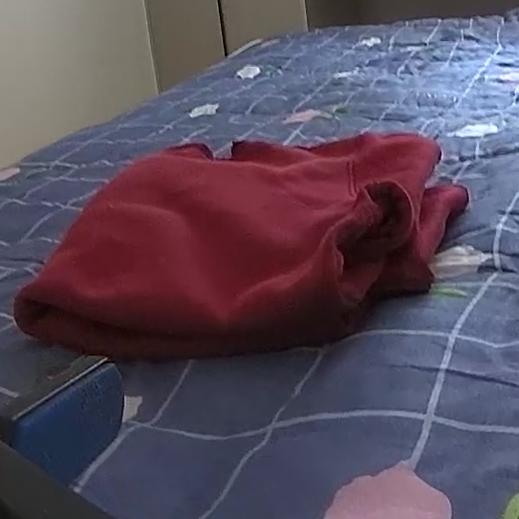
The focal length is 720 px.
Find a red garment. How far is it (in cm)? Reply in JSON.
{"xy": [268, 246], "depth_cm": 38.8}
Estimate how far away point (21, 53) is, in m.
1.678
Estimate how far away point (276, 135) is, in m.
0.749
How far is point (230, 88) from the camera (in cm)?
102.8
